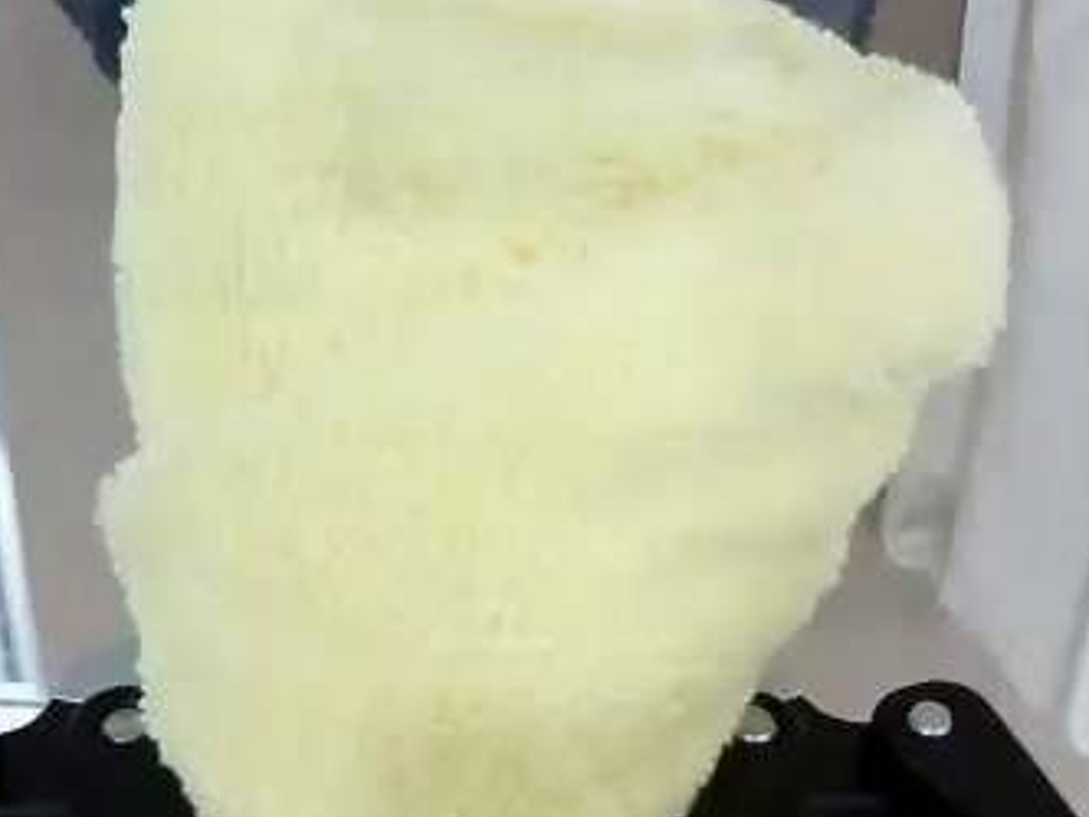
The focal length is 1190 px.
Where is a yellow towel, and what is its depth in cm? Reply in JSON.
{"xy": [549, 280], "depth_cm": 8.0}
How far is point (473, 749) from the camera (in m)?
0.088
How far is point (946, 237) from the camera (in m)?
0.085
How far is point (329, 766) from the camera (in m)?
0.091
